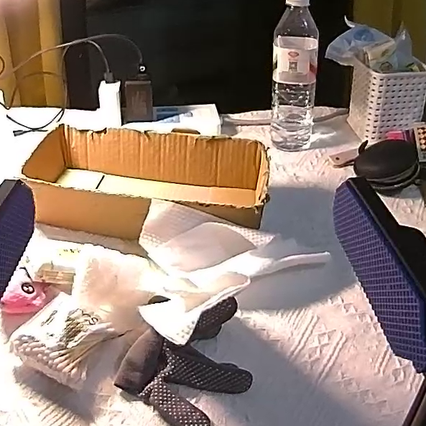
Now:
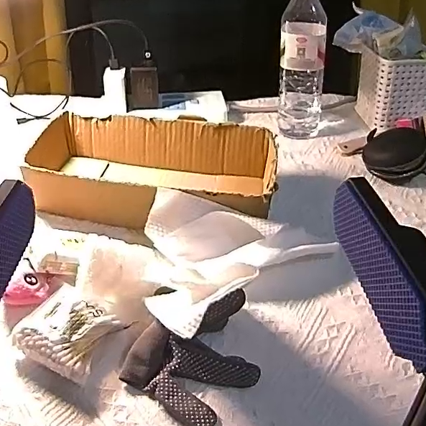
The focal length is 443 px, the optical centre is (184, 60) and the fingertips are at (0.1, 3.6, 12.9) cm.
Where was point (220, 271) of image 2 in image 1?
[213, 280]
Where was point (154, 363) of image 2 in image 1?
[149, 370]
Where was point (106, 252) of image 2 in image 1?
[102, 262]
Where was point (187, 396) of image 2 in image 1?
[181, 402]
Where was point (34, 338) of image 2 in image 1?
[31, 345]
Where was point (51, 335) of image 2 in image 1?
[48, 342]
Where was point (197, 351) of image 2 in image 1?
[190, 358]
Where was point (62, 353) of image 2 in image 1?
[59, 360]
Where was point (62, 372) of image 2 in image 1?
[58, 378]
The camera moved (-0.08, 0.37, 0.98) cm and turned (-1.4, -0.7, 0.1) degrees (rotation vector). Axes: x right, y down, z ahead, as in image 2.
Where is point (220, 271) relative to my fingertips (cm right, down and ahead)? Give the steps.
Match in image 1: (213, 280)
Lens distortion: too large to triangulate
Depth by eye ~ 28.6 cm
Right of the camera ~ 2.6 cm
Down from the camera ~ 14.9 cm
Offset = (right, down, depth) - fingertips = (2.6, 14.9, 28.6) - (0.1, 3.6, 12.9) = (2.5, 11.3, 15.7) cm
Between the fingers? no
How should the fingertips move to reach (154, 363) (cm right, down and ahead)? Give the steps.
Match in image 1: (149, 370)
Lens distortion: too large to triangulate
Depth by eye ~ 26.8 cm
Right of the camera ~ -2.2 cm
Down from the camera ~ 22.2 cm
Offset = (right, down, depth) - fingertips = (-2.2, 22.2, 26.8) - (0.1, 3.6, 12.9) = (-2.3, 18.6, 13.9) cm
Between the fingers? no
